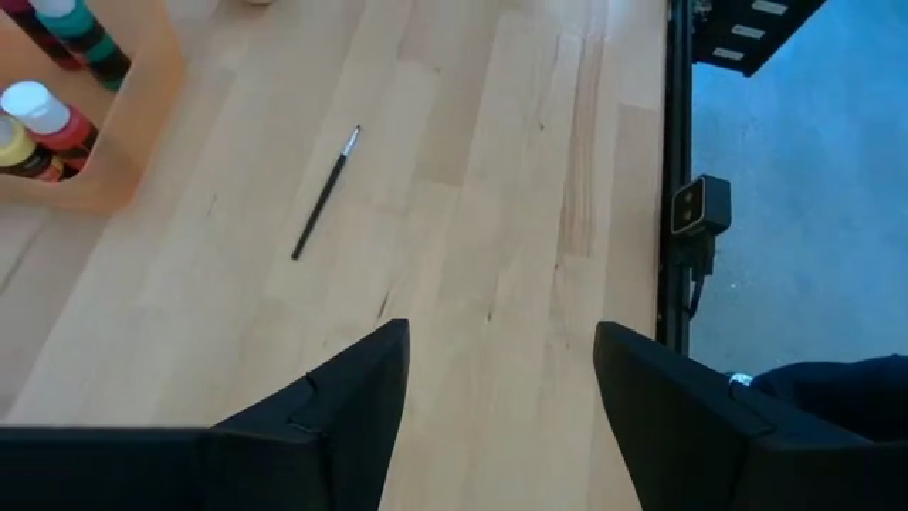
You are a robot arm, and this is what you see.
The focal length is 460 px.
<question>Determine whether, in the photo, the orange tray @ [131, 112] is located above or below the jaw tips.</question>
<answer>In the photo, the orange tray @ [131, 112] is above the jaw tips.</answer>
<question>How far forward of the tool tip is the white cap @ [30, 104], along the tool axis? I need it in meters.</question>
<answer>About 0.215m.</answer>
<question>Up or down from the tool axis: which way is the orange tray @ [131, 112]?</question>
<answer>The gripper should go up.</answer>
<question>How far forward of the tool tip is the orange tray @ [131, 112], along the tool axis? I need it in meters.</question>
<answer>About 0.280m.</answer>
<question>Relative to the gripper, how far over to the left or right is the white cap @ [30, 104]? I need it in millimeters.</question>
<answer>It's 289mm to the left.</answer>
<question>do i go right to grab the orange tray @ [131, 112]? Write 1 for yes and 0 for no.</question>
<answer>0</answer>
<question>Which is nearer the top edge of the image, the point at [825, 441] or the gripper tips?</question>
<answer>The gripper tips are closer to the top edge than the point at [825, 441].</answer>
